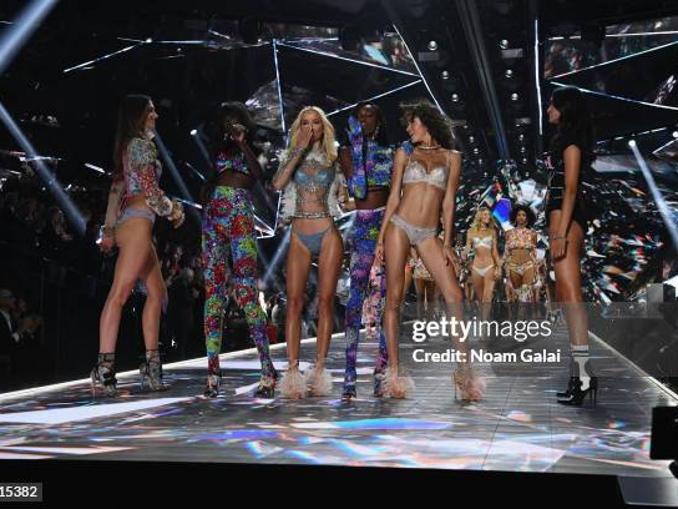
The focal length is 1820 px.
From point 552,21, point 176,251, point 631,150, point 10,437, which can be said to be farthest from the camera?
point 631,150

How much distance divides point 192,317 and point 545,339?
12.6 feet

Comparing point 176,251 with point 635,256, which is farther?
point 635,256

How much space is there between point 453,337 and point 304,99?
18.3m

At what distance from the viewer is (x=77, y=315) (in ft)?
37.9

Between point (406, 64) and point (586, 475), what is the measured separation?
68.6ft

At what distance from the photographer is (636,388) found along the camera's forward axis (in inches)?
379

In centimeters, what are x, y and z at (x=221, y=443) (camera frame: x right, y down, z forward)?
(-37, 59, 570)

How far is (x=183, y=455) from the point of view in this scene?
513cm

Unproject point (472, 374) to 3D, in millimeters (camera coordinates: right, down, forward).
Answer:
(635, 570, 8652)

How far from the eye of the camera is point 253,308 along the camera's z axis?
9.22 m

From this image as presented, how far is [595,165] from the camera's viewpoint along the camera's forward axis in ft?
112

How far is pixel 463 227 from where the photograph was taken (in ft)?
113

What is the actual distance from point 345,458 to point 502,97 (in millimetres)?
21304

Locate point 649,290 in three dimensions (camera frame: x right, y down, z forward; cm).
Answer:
(307, 35, 1802)

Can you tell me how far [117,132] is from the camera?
9.79 metres

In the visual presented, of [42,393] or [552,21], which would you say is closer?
[42,393]

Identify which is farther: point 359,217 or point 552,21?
point 552,21

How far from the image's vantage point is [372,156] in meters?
9.42

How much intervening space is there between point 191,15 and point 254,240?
10.1 m

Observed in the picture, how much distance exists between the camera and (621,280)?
3487 cm

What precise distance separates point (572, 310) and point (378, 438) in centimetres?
280

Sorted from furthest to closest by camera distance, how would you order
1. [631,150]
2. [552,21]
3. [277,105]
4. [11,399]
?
[631,150] → [277,105] → [552,21] → [11,399]
